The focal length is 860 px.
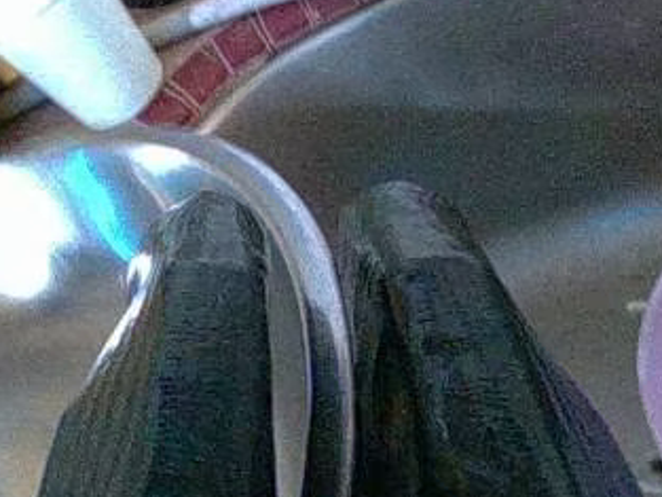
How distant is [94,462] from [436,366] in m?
0.027

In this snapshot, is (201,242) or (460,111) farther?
(460,111)

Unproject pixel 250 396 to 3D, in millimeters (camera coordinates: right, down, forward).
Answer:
(-6, 11, 66)

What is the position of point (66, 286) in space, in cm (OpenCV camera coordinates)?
(-4.9, 0.7, 15.4)

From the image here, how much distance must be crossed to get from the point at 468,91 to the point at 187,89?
97 mm

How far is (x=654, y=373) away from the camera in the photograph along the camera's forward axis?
241 mm

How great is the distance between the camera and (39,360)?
0.525ft

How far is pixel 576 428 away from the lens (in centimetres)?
6.7

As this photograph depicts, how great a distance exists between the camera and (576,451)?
65mm

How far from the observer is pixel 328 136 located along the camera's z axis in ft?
0.976

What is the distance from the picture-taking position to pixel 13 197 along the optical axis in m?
0.151

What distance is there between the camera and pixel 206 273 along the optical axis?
0.249 feet

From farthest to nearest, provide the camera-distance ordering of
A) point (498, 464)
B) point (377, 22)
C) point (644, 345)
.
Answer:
point (377, 22), point (644, 345), point (498, 464)

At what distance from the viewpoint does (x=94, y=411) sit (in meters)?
0.066

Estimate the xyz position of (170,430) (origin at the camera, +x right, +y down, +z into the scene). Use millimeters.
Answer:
(-12, 13, 62)

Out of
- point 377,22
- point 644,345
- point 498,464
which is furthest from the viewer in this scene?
point 377,22

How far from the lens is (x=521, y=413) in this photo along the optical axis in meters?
0.066

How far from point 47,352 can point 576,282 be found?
21.8 centimetres

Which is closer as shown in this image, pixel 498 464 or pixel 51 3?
pixel 498 464

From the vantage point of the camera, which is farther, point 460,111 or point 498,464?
point 460,111

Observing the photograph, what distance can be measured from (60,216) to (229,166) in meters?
0.045

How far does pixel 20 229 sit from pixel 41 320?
0.060 ft
